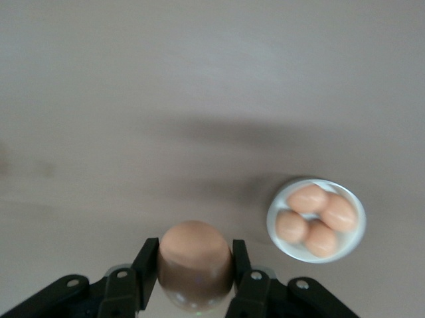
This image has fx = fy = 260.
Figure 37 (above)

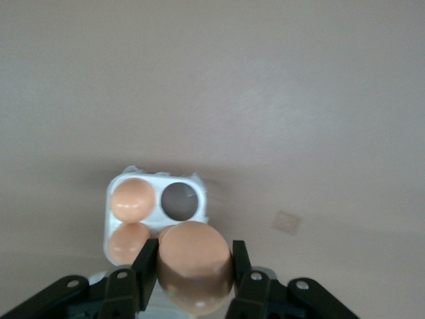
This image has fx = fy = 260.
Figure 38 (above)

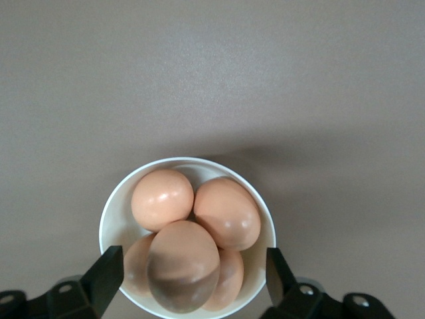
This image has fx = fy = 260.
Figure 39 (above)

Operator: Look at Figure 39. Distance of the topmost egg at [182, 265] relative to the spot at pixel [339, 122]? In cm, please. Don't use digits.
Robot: Fifteen centimetres
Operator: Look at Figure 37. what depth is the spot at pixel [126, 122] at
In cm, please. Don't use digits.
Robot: Thirty-eight centimetres
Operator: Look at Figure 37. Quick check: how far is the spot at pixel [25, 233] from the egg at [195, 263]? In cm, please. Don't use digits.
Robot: Forty-five centimetres
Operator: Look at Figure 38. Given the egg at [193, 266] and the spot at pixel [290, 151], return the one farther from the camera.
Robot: The spot at pixel [290, 151]
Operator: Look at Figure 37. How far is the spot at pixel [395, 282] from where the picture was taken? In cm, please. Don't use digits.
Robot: Forty centimetres
